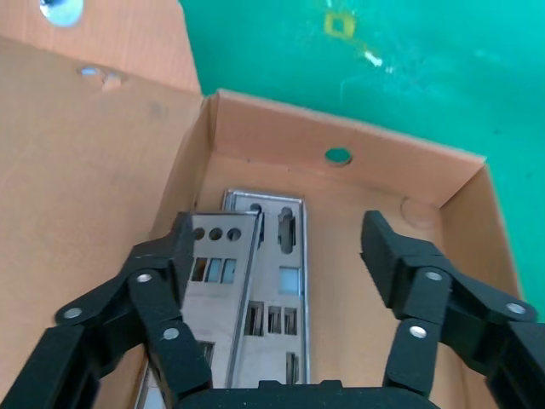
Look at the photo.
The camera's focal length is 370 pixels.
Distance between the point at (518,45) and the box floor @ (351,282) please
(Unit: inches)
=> About 14.6in
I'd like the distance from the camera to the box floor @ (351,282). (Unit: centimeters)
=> About 22.6cm
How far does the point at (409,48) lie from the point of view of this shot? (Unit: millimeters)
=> About 378mm
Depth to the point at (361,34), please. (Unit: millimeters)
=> About 376mm
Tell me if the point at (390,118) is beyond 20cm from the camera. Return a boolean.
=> True
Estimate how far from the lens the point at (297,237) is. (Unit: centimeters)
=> About 21.7cm
